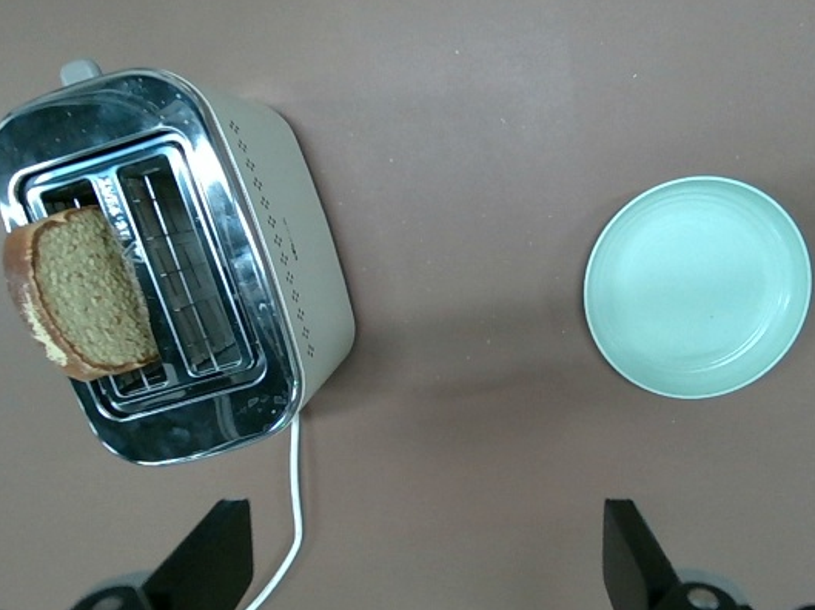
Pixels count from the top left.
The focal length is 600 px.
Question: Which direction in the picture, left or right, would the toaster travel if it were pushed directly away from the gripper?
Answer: left

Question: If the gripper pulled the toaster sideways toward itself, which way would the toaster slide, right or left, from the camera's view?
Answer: right

